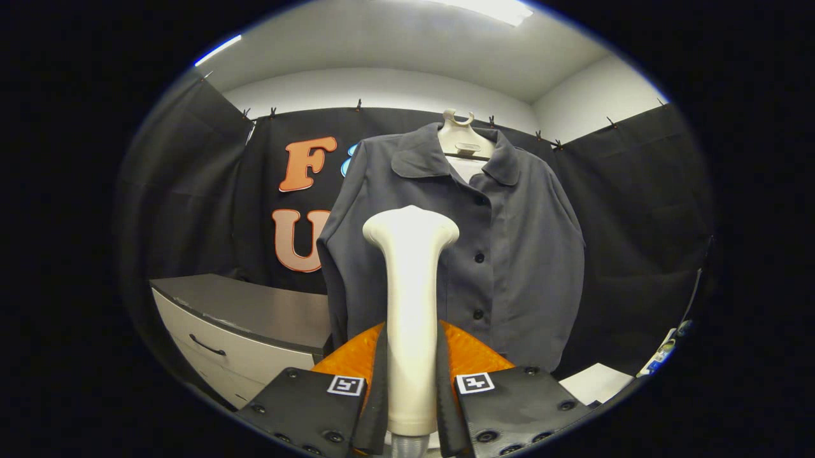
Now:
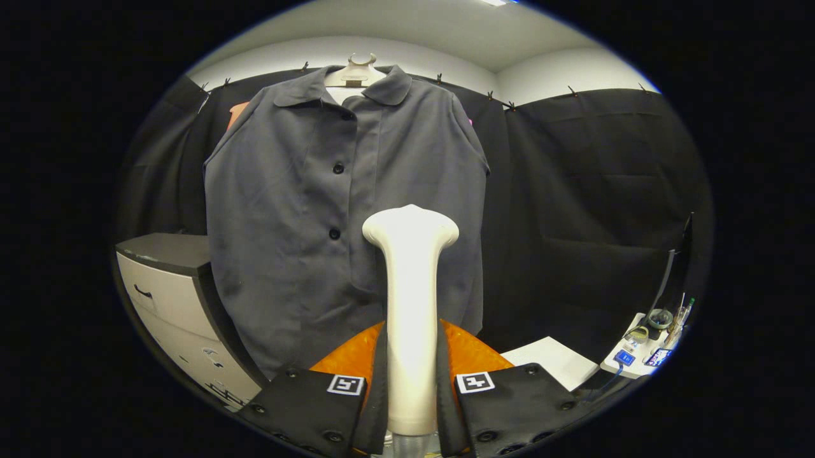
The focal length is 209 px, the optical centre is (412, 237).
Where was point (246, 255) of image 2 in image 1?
hidden
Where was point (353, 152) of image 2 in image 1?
[489, 240]
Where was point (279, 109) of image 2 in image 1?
[403, 180]
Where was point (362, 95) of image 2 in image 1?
[484, 172]
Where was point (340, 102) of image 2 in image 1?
[467, 180]
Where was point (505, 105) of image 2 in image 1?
[553, 144]
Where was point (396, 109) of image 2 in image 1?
[513, 190]
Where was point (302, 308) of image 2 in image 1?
hidden
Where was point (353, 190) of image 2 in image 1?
[493, 278]
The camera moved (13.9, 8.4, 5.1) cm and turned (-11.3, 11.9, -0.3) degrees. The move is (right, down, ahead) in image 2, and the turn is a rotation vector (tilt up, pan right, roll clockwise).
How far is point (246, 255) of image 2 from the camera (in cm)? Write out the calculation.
Same point in image 1: hidden, so can't triangulate
Depth ~ 21.9 cm
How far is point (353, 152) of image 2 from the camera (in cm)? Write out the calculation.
Same point in image 1: (489, 240)
Lens distortion: too large to triangulate
Depth ~ 26.9 cm
